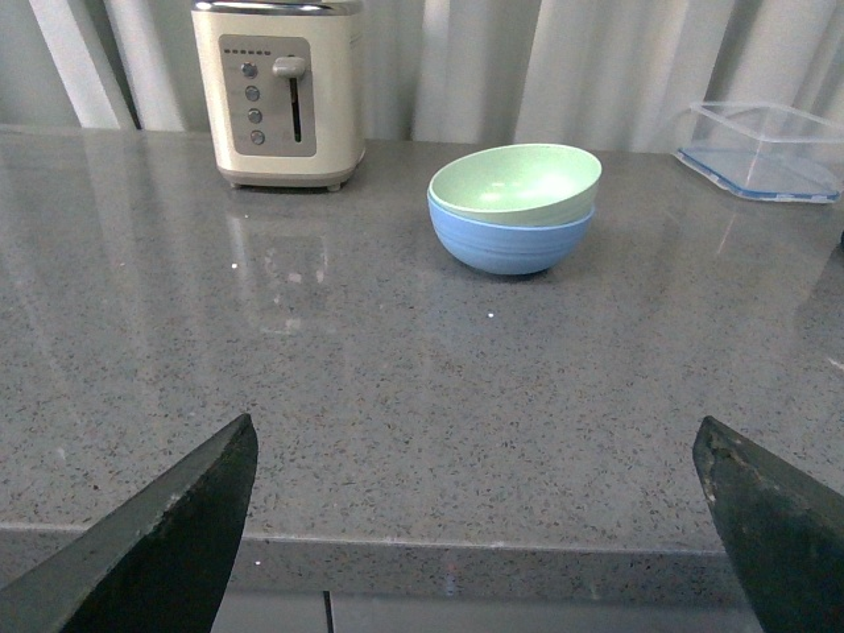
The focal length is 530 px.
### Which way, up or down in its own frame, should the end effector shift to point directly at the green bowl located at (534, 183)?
Down.

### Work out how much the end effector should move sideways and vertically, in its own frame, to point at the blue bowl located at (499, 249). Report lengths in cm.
Right: 4.9 centimeters, then down: 7.8 centimeters.

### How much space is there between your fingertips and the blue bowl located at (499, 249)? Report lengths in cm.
30.4 centimeters.

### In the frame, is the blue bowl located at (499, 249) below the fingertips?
No.

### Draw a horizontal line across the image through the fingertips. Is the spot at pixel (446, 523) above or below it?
Below.

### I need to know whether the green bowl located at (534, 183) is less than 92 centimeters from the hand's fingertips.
Yes.

